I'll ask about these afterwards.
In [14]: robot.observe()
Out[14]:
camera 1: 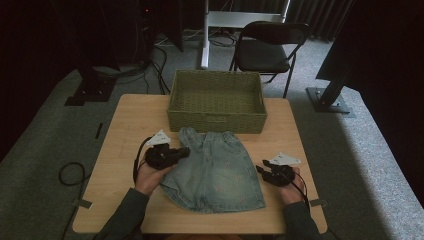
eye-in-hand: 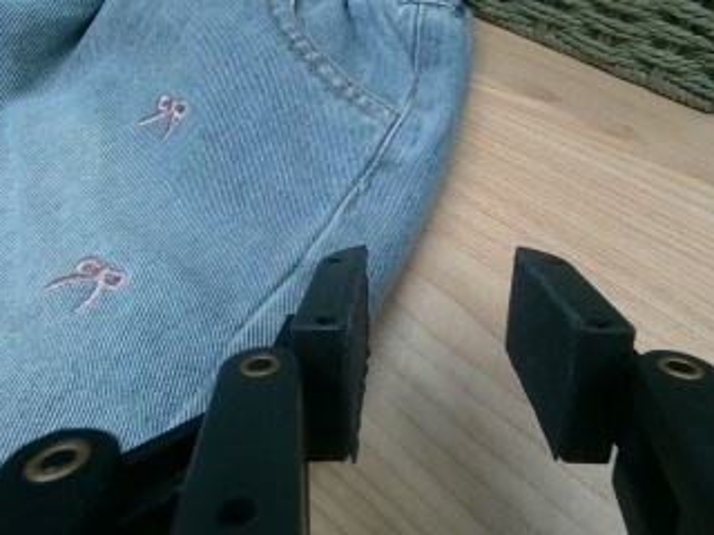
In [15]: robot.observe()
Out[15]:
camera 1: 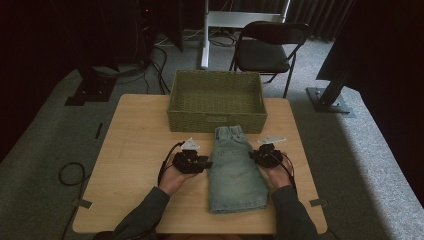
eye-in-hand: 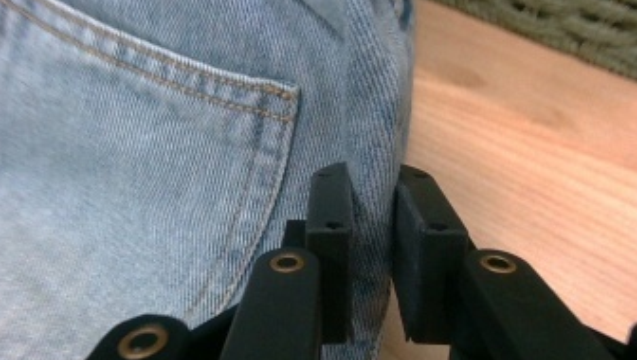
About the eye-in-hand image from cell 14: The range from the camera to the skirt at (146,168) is 167 millimeters.
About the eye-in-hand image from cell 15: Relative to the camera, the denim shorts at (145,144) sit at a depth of 99 millimeters.
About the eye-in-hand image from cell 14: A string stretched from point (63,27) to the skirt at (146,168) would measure 78 millimeters.
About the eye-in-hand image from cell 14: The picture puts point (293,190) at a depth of 157 millimeters.
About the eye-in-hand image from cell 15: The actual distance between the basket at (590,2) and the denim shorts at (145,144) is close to 162 millimeters.
